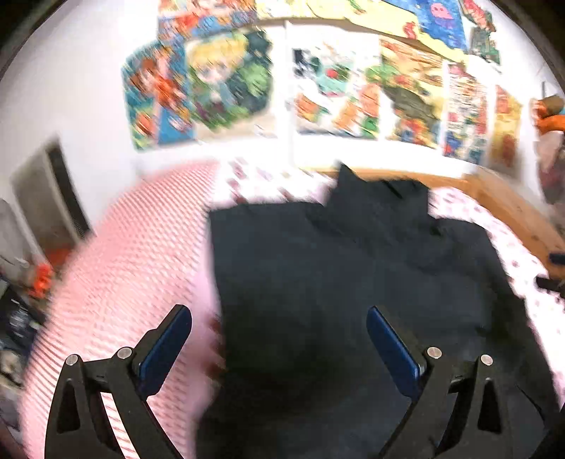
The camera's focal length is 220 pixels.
Operator: Any idea how far pixel <338, 201> is from the pink striped cover located at <123, 264>? Write n/a for anything that's not in the picture.
Robot: 289 mm
Operator: Give the pixel coordinates of a large dark navy garment. Write n/a for anything that's not in the picture.
Robot: <353, 282>
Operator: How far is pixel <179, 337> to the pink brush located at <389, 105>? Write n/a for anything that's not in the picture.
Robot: n/a
